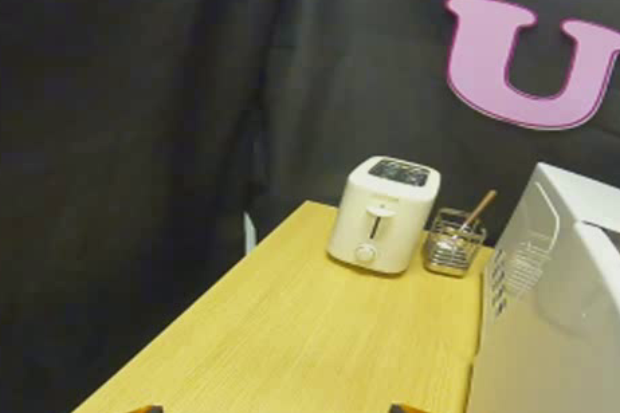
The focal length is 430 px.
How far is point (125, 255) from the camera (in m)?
0.642
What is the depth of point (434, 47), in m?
0.646
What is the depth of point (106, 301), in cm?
63.4
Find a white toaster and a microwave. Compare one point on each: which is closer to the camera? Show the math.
White toaster: pixel (383, 215), depth ≈ 59.1 cm
Microwave: pixel (589, 303), depth ≈ 25.3 cm
Compare the depths: 25.3 < 59.1
Closer: microwave
